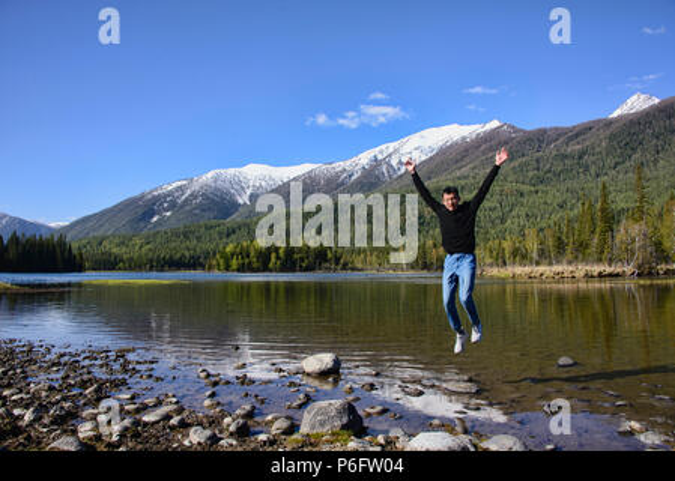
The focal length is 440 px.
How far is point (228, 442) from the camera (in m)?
7.992
